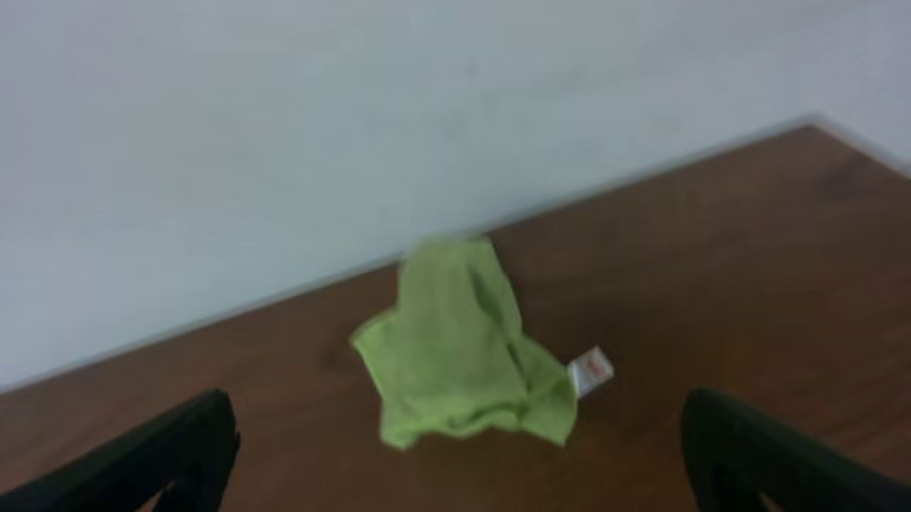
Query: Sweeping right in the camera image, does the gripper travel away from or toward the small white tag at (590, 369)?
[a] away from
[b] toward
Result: [b] toward
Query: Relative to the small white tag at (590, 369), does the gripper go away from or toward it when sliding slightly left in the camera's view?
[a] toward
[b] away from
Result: [b] away from
